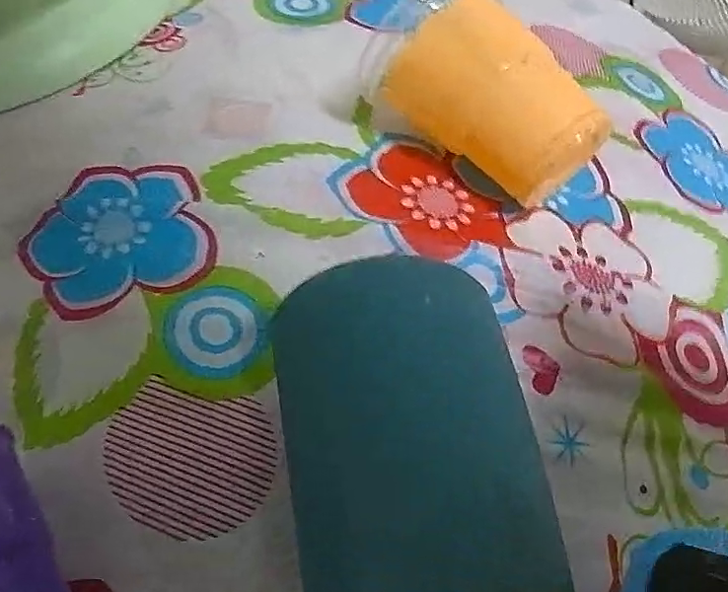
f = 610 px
Depth of pixel x=327, y=154 from the viewer? Roughly is fine. Say it as you would aloud. Answer: twenty-six centimetres
I'd like to know the distance between pixel x=47, y=503 and pixel x=227, y=519. Roughly is fine. Say it as you would aloud. Answer: six centimetres
how far away is pixel x=641, y=175 from pixel x=327, y=154
Roughly is fine. Say it as you would aloud. Answer: fifteen centimetres
what is distance of pixel x=212, y=29 to the camera
Roughly is fine. Say it as you would aloud. Answer: thirty-two centimetres
